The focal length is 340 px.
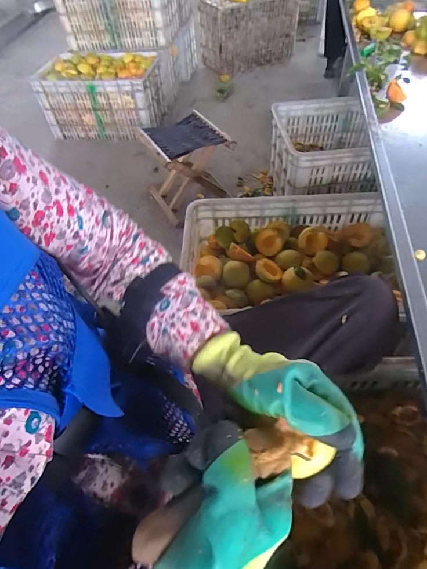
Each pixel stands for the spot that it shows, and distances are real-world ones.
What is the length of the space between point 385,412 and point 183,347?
0.420 m

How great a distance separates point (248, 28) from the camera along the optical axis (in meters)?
1.788

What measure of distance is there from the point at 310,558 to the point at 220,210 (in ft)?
2.247

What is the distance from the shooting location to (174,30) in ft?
5.291

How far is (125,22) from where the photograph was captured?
1484 mm

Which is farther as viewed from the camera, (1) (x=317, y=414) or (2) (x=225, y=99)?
(2) (x=225, y=99)

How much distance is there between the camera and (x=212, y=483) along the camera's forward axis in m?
0.214

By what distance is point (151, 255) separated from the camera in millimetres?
347

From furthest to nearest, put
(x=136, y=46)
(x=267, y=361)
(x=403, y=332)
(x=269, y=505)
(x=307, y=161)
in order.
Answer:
(x=136, y=46), (x=307, y=161), (x=403, y=332), (x=267, y=361), (x=269, y=505)

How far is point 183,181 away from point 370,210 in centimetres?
85.7

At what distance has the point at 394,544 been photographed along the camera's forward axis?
0.446 meters

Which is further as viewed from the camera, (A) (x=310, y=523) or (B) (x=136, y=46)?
(B) (x=136, y=46)

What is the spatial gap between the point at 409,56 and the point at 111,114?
114.0cm

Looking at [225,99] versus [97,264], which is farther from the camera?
[225,99]

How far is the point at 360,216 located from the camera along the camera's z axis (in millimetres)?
865

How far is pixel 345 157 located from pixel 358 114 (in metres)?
0.281

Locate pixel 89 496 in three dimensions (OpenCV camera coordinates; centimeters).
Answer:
(-9.4, 16.1, 25.6)

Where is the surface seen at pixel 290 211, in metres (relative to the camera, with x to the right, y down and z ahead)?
(0.193, -0.183, 0.850)

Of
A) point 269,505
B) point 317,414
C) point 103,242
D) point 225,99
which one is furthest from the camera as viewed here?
point 225,99

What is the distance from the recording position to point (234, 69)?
6.445 ft

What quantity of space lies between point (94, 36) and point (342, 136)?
3.929 feet

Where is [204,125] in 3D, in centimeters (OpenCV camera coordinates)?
(-3.0, -53.4, 113.3)

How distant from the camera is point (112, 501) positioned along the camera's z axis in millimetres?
260
